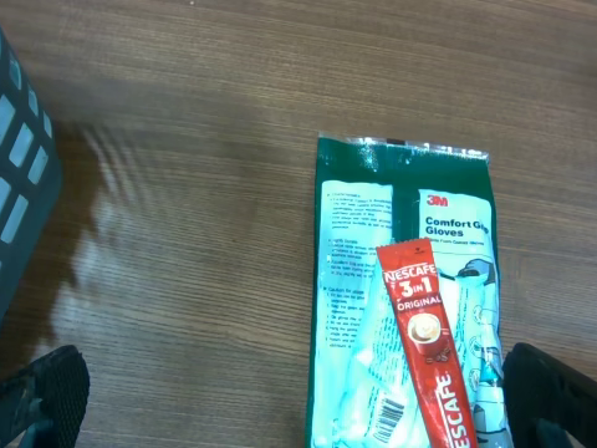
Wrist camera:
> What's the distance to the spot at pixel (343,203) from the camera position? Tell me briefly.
Roughly 28.7 cm.
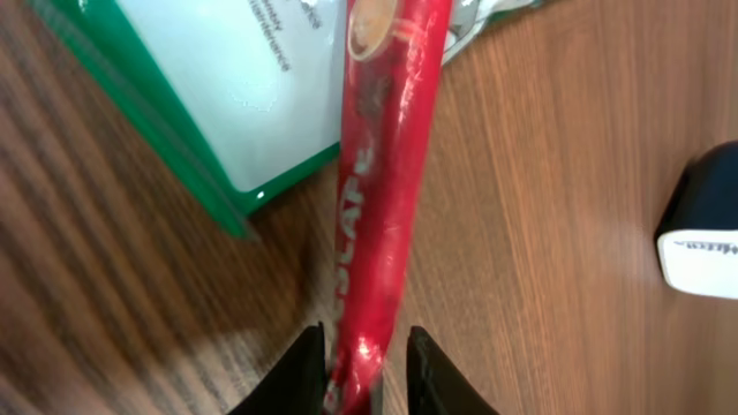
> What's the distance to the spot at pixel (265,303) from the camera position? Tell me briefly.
Roughly 10.2 cm.
